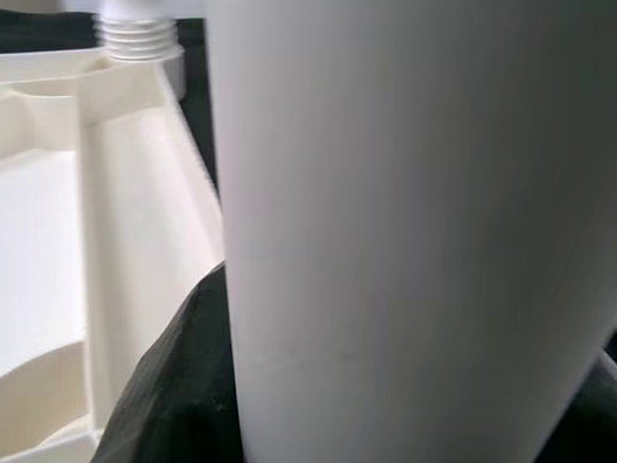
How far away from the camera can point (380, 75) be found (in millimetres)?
43

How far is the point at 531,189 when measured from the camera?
0.151ft

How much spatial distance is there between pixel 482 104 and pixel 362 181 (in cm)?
1.3

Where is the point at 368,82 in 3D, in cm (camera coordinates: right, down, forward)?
(0.6, -1.4, 4.3)

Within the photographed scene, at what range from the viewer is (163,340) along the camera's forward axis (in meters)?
0.066

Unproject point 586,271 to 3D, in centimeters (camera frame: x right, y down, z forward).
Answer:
(3.1, 0.4, 5.2)

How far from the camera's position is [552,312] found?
54 millimetres

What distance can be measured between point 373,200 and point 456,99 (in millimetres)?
12

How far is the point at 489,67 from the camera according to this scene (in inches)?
1.62

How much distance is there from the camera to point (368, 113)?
44 mm

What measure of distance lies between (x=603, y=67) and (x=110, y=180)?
0.239 metres

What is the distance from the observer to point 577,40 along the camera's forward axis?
4.1 centimetres

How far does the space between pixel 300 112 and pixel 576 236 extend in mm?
32

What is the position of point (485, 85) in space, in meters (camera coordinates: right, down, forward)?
(0.016, -0.013, 0.042)

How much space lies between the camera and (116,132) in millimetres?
285

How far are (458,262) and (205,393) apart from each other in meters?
0.034

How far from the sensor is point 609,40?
4.1 cm
